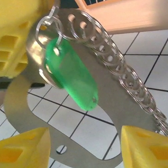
> wrist camera: gripper needs up or down to point at the green key seen at (x=73, y=74)?
up
> How much approach distance remains between the fingertips and the green key seen at (x=73, y=74)?
1 inch
